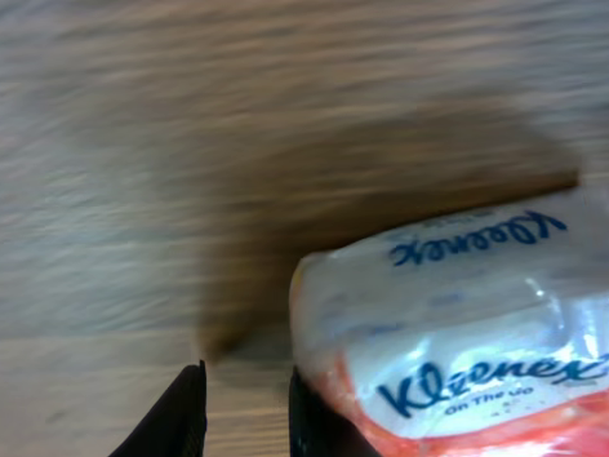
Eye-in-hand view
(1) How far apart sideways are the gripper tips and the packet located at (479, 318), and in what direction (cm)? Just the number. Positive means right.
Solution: +3.6
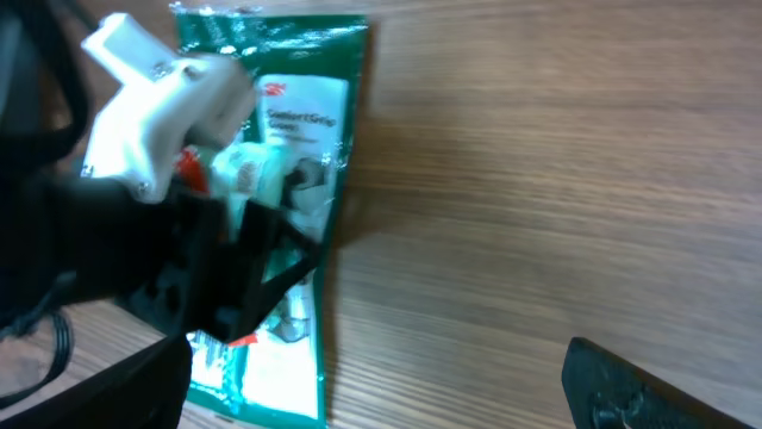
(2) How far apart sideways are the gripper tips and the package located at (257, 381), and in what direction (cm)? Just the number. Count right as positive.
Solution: -9.6
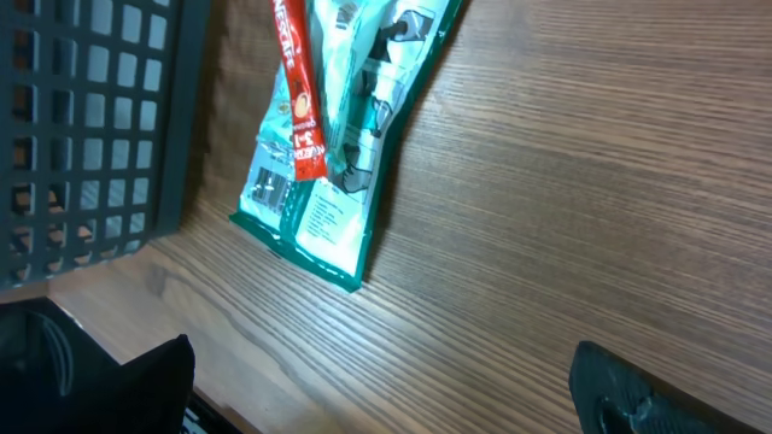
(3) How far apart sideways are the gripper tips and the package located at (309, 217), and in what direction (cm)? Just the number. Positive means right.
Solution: -5.9
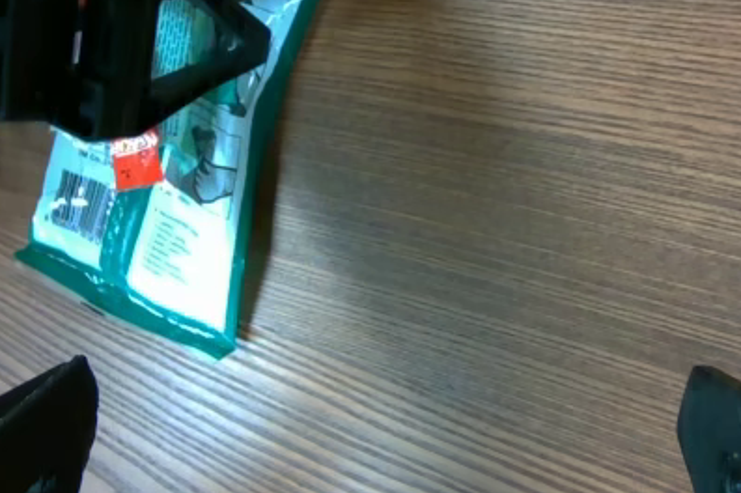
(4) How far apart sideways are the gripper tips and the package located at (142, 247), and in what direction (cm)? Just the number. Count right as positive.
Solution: -12.4
